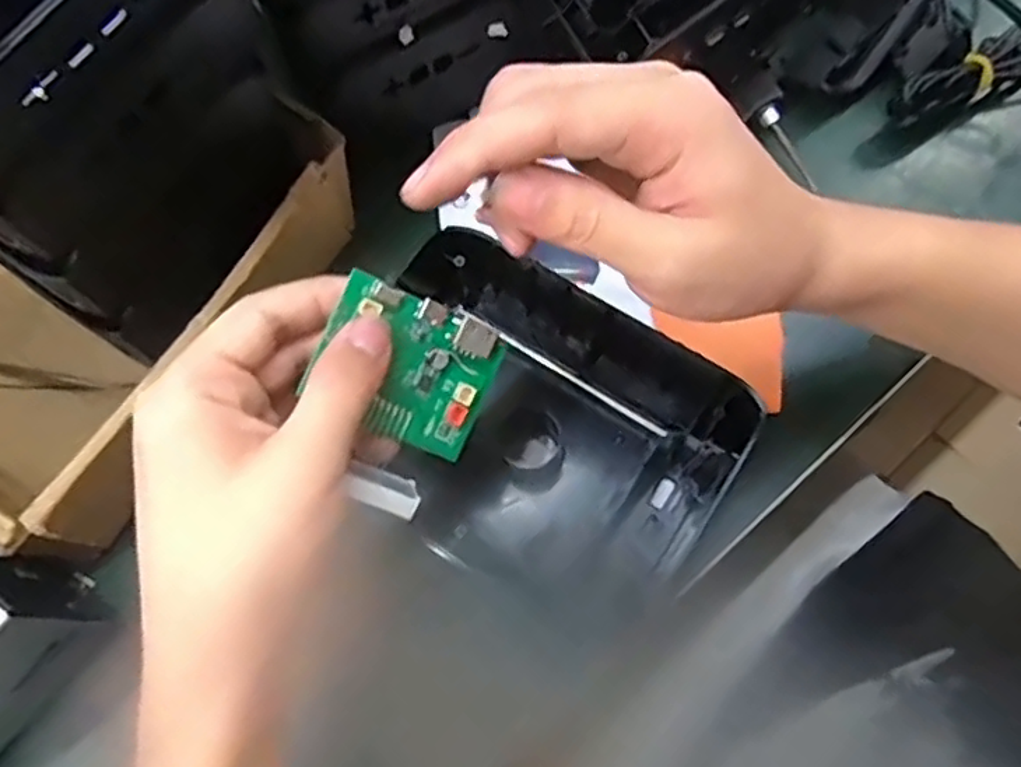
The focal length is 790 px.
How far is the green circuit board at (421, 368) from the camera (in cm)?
26.0
